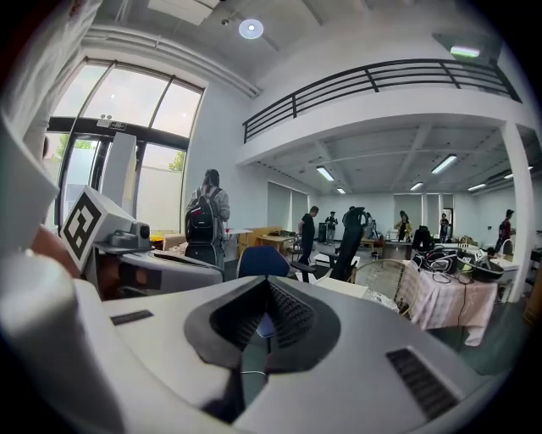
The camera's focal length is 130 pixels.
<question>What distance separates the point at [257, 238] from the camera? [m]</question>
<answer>Approx. 3.534 meters</answer>
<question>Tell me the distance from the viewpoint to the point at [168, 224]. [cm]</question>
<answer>Approx. 224.5 centimeters</answer>
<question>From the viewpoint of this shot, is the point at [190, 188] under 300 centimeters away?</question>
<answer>Yes</answer>
